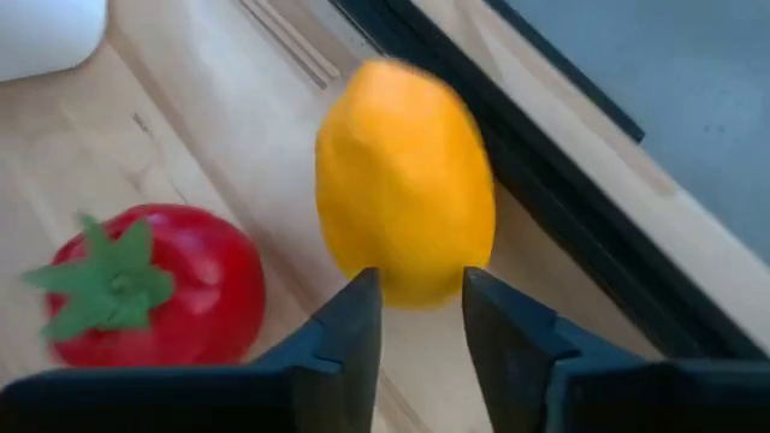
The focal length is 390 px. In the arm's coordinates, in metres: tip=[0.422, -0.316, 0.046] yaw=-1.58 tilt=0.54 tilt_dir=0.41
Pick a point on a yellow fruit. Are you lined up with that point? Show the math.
Yellow fruit: at (404, 196)
Spot straight below the gripper: (430, 282)
Error right in the picture: about -0.005 m
Error up in the picture: about 0.023 m
Picture right, in the arm's axes = (cos(yaw), sin(yaw)) = (cos(-1.58), sin(-1.58)) = (-0.009, -1.000)
Picture up, in the arm's axes = (-sin(yaw), cos(yaw)) = (1.000, -0.009)
Move = error right * picture right + error up * picture up = -0.005 * (-0.009, -1.000) + 0.023 * (1.000, -0.009) = (0.023, 0.005) m
New position = tip + move = (0.422, -0.316) + (0.023, 0.005) = (0.445, -0.311) m
Distance to move = sqrt(0.023^2 + 0.005^2) = 0.024 m
Lined up (within 0.02 m)? 0.024 >= 0.02, so no
